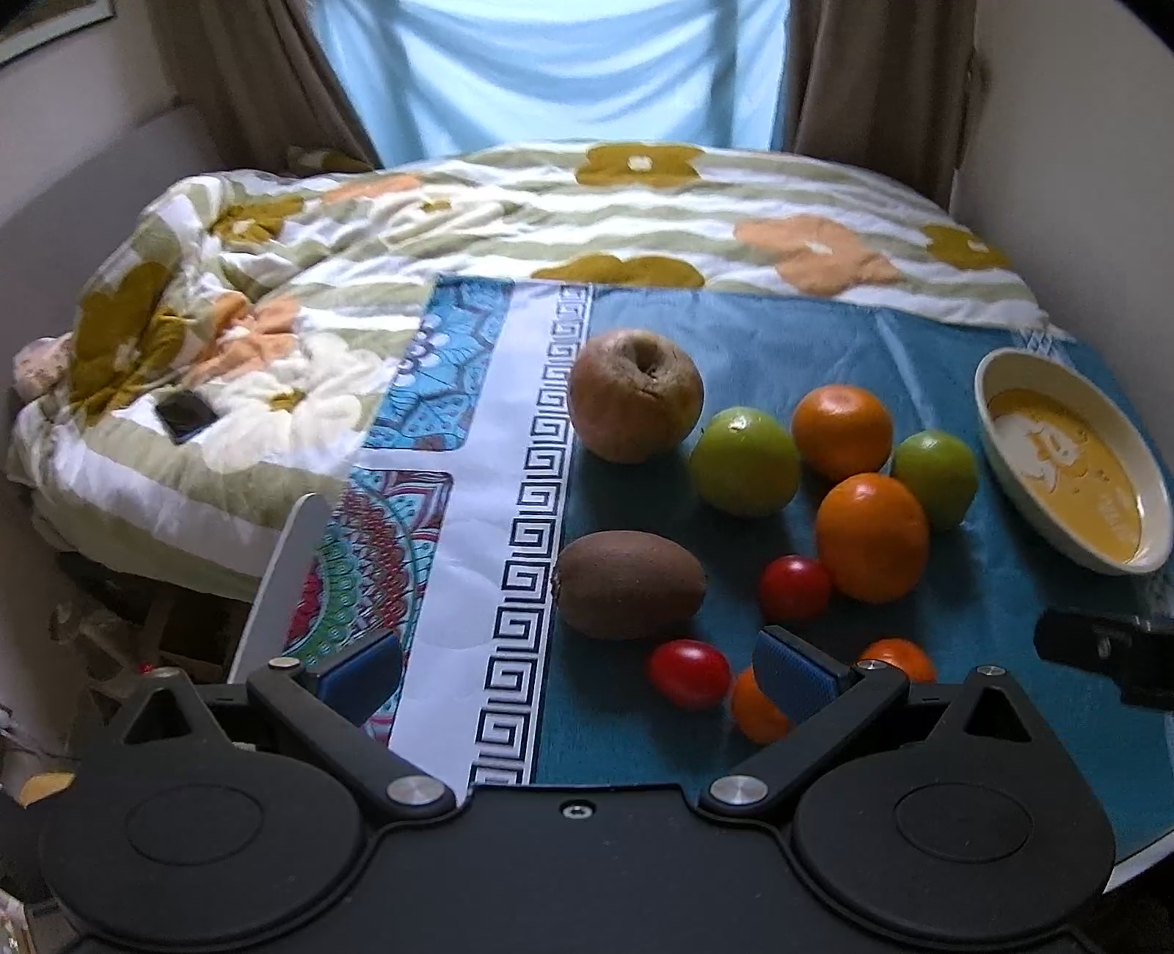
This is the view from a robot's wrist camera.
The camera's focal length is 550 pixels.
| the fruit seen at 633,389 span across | 2.7 in. |
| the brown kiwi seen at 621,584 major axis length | 2.6 in. |
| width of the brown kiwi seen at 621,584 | 1.8 in. |
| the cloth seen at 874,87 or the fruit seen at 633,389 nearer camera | The fruit. |
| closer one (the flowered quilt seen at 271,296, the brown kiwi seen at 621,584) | The brown kiwi. |
